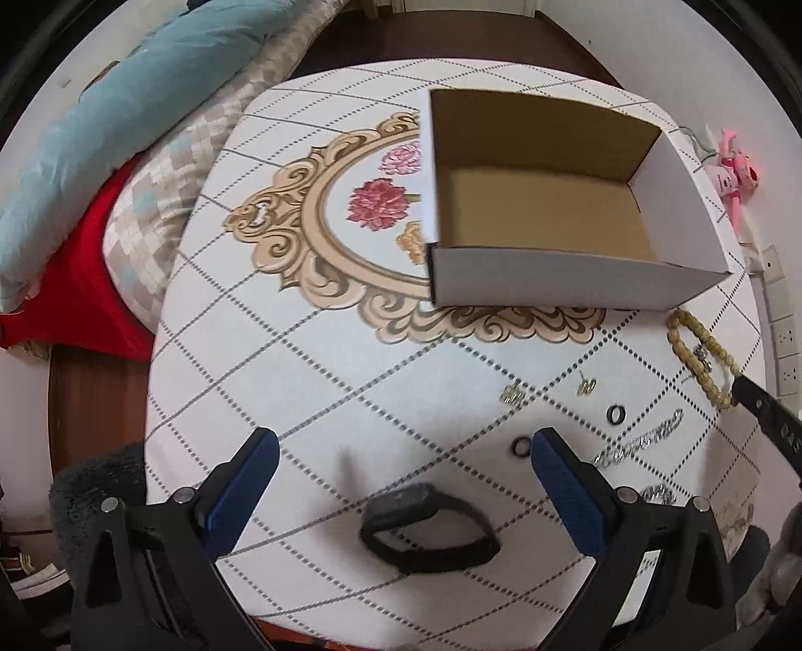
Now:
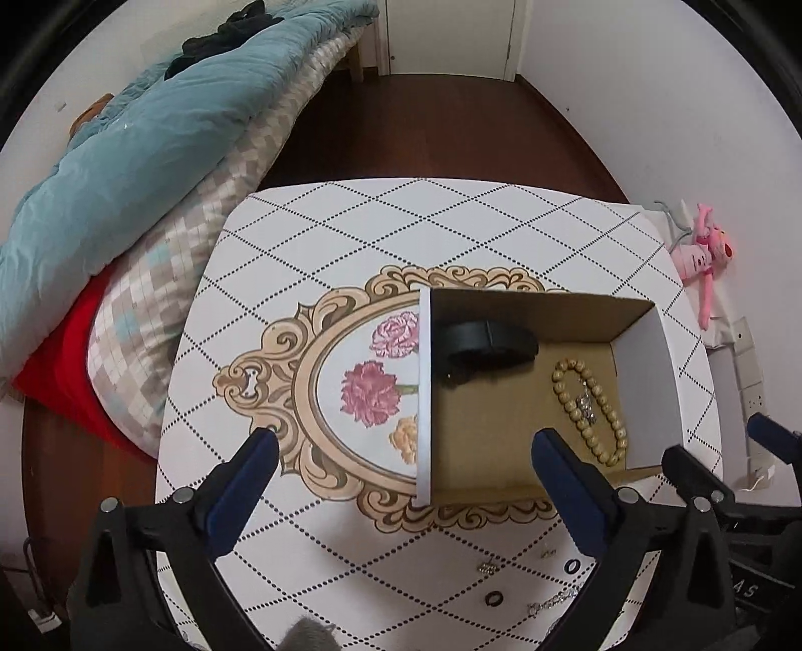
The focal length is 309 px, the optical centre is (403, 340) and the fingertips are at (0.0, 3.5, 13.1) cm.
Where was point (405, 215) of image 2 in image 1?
[415, 81]
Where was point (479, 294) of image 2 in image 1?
[483, 95]
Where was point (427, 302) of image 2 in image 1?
[427, 101]
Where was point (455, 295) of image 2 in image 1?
[459, 97]
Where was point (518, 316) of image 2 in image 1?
[527, 130]
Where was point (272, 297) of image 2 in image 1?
[287, 147]
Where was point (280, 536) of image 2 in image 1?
[272, 360]
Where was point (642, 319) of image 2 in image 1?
[655, 146]
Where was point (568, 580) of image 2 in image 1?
[612, 436]
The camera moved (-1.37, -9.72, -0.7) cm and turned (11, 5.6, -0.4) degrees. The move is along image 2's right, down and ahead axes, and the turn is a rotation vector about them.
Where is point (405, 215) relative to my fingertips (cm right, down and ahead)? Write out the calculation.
Same point in image 1: (415, 81)
Lens distortion: too large to triangulate
Depth by eye: about 29.6 cm
Right of the camera: about 0.2 cm
Down from the camera: about -12.7 cm
From the fingertips = (right, down, depth) - fingertips = (0.2, -12.7, 29.6) - (0.0, 3.5, 13.1) = (0.2, -16.2, 16.5) cm
Between the fingers? no
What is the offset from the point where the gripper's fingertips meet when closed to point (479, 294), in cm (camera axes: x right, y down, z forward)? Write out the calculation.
Same point in image 1: (483, 95)
Lens distortion: too large to triangulate
Depth by eye: about 17.9 cm
Right of the camera: about 4.6 cm
Down from the camera: about -2.8 cm
From the fingertips = (right, down, depth) - fingertips = (4.6, -2.8, 17.9) - (0.0, 3.5, 13.1) = (4.6, -6.3, 4.8) cm
Between the fingers? no
